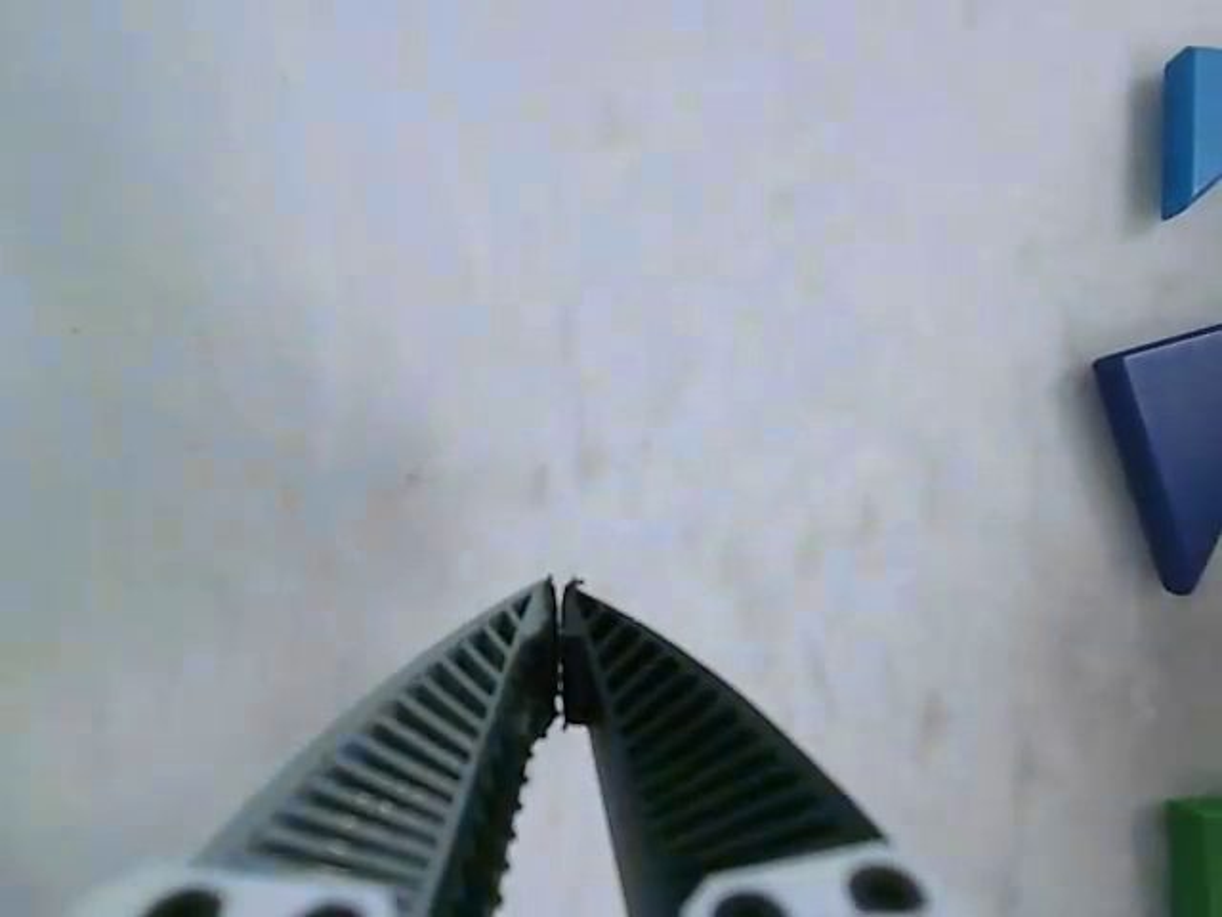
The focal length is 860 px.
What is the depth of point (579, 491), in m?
0.167
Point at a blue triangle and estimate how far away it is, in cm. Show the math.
Position in the image: (1159, 386)
Edge pixels: (1156, 344), (1214, 549)
Span in pixels = √((1214 − 1156)² + (549 − 344)²) = 213 px
True span ≈ 4.0 cm
Depth = focal length × true span ÷ span in pixels = 860 × 4.0 ÷ 213 = 16.2 cm
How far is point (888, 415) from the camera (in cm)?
17.0
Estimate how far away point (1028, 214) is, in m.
0.174
